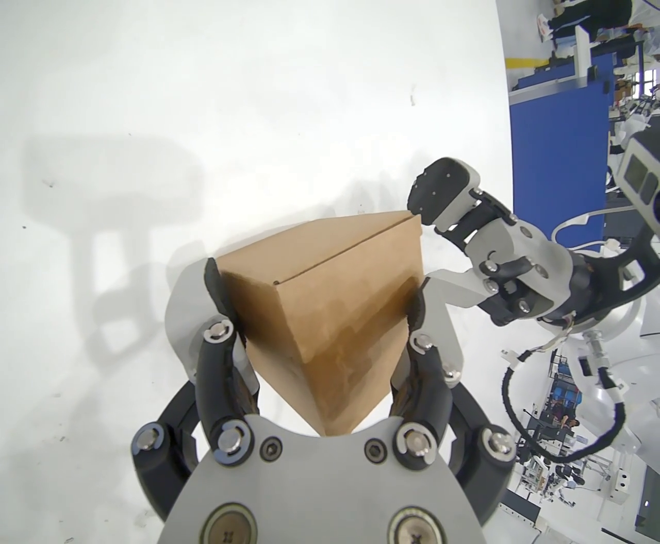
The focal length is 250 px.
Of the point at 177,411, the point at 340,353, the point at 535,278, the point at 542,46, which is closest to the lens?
the point at 177,411

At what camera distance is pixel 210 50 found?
122 mm

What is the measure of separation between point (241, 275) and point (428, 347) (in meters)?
0.078

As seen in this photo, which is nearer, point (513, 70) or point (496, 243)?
point (496, 243)

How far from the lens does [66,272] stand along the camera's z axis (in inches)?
3.97

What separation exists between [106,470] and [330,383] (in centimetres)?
13.0

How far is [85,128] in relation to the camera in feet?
0.320

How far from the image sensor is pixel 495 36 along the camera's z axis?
32.4 cm

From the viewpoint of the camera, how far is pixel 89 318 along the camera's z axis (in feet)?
0.355

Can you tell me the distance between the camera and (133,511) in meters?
0.127

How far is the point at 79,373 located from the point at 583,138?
118.1 centimetres

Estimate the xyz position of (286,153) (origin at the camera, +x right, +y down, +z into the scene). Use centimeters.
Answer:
(-2.2, -8.1, 15.8)

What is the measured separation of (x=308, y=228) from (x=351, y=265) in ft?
0.200

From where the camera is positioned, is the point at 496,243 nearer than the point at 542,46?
Yes

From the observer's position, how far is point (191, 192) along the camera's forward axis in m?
0.127

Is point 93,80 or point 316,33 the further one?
point 316,33

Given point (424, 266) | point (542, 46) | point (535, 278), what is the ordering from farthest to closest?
point (542, 46) > point (424, 266) > point (535, 278)

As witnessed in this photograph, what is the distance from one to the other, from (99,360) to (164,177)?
94 mm

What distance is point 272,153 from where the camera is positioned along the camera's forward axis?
152mm

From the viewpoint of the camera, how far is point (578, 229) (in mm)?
802

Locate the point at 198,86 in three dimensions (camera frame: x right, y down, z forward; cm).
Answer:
(-6.3, -9.9, 12.2)

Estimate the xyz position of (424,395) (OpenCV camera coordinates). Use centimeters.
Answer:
(3.1, 3.5, 7.2)

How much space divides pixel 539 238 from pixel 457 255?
0.148 m
